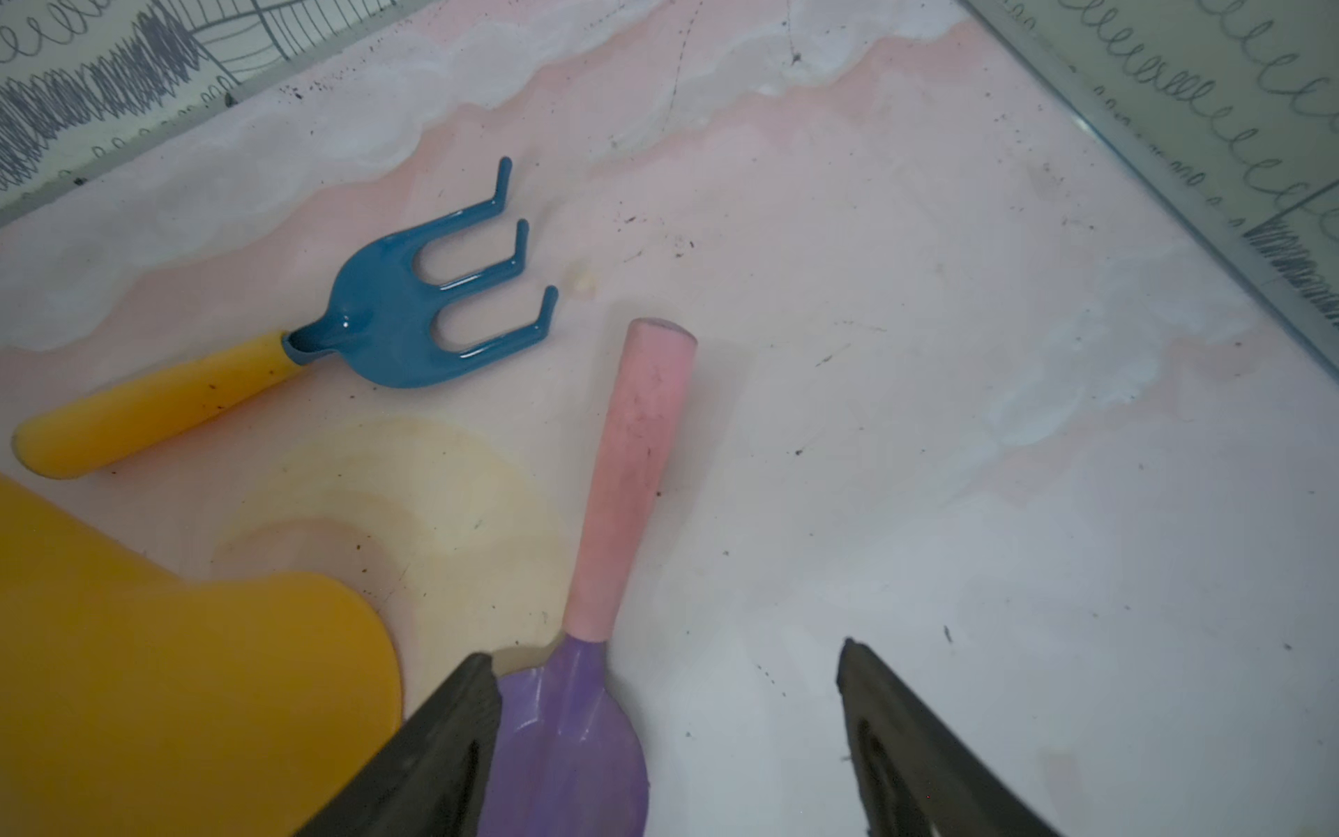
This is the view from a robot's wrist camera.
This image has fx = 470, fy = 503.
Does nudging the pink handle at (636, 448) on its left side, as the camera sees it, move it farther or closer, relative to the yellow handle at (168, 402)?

farther

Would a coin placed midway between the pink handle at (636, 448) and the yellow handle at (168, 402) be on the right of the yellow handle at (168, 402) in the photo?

yes

